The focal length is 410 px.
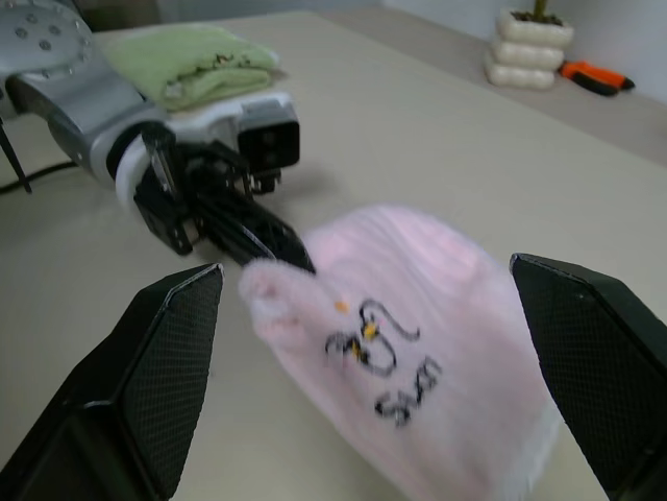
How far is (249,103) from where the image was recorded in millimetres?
260

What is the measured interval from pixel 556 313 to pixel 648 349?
0.02 meters

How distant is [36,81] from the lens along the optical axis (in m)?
0.23

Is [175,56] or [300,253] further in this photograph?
[175,56]

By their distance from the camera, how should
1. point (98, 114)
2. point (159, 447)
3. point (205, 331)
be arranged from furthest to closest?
point (98, 114)
point (205, 331)
point (159, 447)

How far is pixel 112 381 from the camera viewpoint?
0.190ft

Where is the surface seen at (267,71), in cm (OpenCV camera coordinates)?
(-7.4, -21.8, 50.0)

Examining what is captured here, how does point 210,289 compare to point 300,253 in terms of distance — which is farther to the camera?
point 300,253

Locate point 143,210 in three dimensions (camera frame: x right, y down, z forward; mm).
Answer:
(-104, -22, 230)

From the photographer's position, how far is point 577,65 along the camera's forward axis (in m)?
0.58

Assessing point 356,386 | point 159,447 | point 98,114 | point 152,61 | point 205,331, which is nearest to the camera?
point 159,447

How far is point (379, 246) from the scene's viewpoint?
0.784ft

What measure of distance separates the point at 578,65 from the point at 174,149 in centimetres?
61.2

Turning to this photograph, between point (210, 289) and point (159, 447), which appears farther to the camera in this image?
point (210, 289)

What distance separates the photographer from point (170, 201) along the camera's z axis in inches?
8.63

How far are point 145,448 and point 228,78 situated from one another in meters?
0.47

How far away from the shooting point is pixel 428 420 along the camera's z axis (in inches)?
6.62

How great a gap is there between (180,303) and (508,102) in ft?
1.80

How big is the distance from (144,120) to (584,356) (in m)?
0.26

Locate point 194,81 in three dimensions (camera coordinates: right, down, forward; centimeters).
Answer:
(-14.3, -18.0, 43.7)

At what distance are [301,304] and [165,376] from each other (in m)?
0.12

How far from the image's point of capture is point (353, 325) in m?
0.19

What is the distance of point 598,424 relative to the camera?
0.231ft
